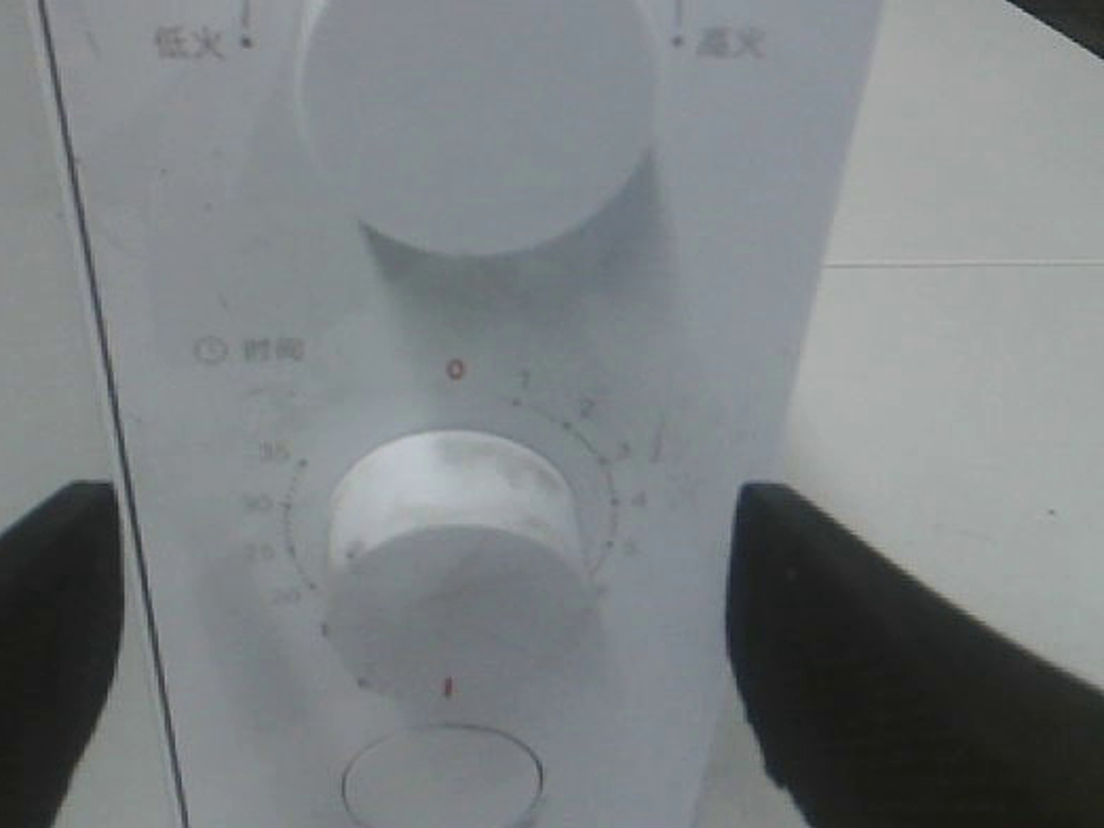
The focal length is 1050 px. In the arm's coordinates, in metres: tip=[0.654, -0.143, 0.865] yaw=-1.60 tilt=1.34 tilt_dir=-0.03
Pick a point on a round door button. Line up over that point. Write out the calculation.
Round door button: pixel (444, 784)
Going straight down, the gripper lands: below the image
Gap right in the image ≈ 0.007 m
Gap up in the image ≈ 0.024 m
Image right, in the arm's axes = (cos(yaw), sin(yaw)) = (cos(-1.60), sin(-1.60)) = (-0.029, -1.000)
Image up, in the arm's axes = (-sin(yaw), cos(yaw)) = (1.000, -0.029)
Move = gap right × image right + gap up × image up = 0.007 × (-0.029, -1.000) + 0.024 × (1.000, -0.029) = (0.024, -0.008) m
Target = tip + move = (0.654, -0.143) + (0.024, -0.008) = (0.678, -0.151) m
Length of the move = √(0.024² + (-0.008)²) = 0.025 m
Lined up to begin with (within 0.02 m)? 0.025 ≥ 0.02, so no
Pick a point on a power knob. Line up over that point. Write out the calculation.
Power knob: pixel (476, 66)
Going straight down, the gripper lands: below the image
Gap right in the image ≈ 0.002 m
Gap up in the image ≈ 0.015 m
Image right, in the arm's axes = (cos(yaw), sin(yaw)) = (cos(-1.60), sin(-1.60)) = (-0.029, -1.000)
Image up, in the arm's axes = (-sin(yaw), cos(yaw)) = (1.000, -0.029)
Move = gap right × image right + gap up × image up = 0.002 × (-0.029, -1.000) + 0.015 × (1.000, -0.029) = (0.015, -0.002) m
Target = tip + move = (0.654, -0.143) + (0.015, -0.002) = (0.669, -0.145) m
Length of the move = √(0.015² + (-0.002)²) = 0.015 m
Lined up to begin with (within 0.02 m)? 0.015 < 0.02, so yes
